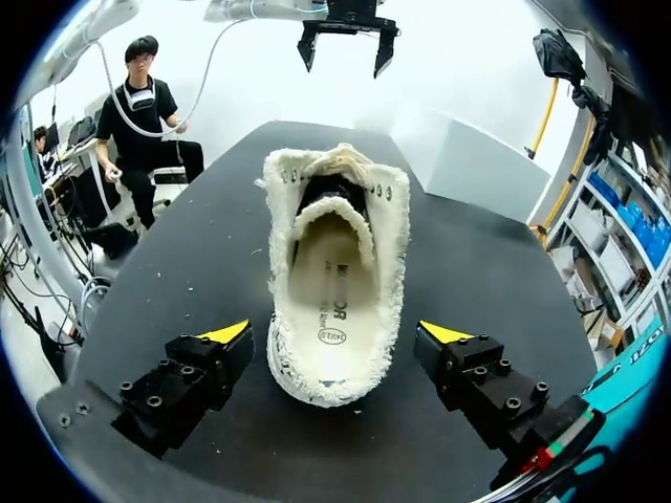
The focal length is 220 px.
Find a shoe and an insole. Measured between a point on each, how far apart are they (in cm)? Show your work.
Shoe: at (339, 204), depth ≈ 13.1 cm
Insole: at (331, 313), depth ≈ 13.6 cm
Offset across the image ≈ 6.7 cm
Depth offset = 13.6 - 13.1 = 0.5 cm
Straight-line distance = sqrt(offset across the image^2 + depth offset^2) = sqrt(6.7^2 + 0.5^2) = 6.7 cm
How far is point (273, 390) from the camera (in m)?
0.117
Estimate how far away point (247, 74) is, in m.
0.975
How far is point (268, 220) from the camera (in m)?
0.236
